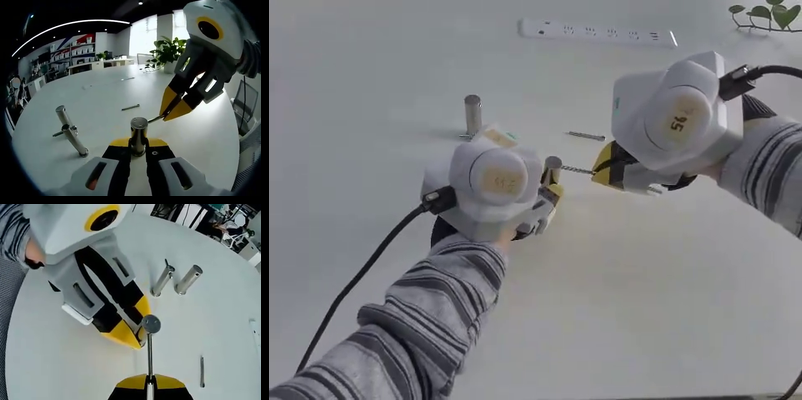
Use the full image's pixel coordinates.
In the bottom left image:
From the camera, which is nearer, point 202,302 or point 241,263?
point 202,302

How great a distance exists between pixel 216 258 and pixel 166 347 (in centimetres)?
40.0

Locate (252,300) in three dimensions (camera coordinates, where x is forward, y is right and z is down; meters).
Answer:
(0.318, 0.458, -0.027)

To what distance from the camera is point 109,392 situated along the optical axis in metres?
0.128

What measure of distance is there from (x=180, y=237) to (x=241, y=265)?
40.9 centimetres

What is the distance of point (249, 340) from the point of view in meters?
0.215

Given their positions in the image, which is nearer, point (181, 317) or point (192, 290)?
point (181, 317)

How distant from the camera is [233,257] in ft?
1.536

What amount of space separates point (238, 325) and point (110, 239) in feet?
1.084

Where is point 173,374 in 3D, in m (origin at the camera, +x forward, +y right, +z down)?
(0.153, 0.060, 0.102)

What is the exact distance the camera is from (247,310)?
0.900 feet

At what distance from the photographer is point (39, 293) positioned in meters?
0.180

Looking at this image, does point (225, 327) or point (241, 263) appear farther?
point (241, 263)

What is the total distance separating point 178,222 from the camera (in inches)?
59.94

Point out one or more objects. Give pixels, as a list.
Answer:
- thin cotter pin [149, 351]

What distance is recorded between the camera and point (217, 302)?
0.812 ft

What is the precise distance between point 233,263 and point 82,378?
650 mm

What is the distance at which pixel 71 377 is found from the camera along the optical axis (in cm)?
12.8
